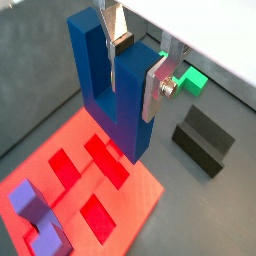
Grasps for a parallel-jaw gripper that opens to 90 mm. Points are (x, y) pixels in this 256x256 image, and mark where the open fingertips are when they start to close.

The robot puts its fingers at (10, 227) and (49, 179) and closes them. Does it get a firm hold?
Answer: Yes

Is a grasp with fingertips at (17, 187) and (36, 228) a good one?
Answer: Yes

